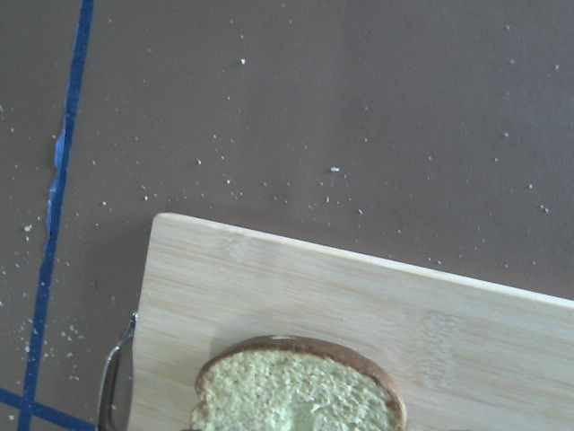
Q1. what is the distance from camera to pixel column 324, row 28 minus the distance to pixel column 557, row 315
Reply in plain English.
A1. In this image, pixel column 324, row 28 is behind pixel column 557, row 315 by roughly 3.5 centimeters.

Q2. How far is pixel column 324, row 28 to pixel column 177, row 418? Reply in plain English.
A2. The distance of pixel column 324, row 28 from pixel column 177, row 418 is about 23.0 centimeters.

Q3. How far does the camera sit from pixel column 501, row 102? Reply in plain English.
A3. Relative to the camera, pixel column 501, row 102 sits at a depth of 20.4 centimeters.

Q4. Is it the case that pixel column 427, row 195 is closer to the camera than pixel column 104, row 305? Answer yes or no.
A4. yes

